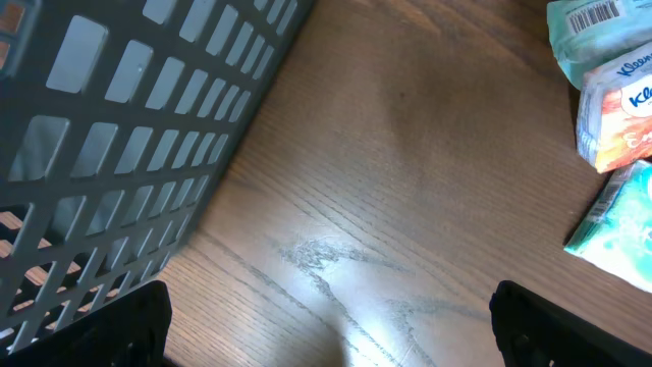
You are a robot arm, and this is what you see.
camera proximity point x=126, y=193 vs point x=139, y=104 ... Point x=139, y=104.
estimated depth of point x=336, y=94 ... 11.1 in.
3D dist point x=351, y=305 to point x=129, y=118 ... 8.8 in.
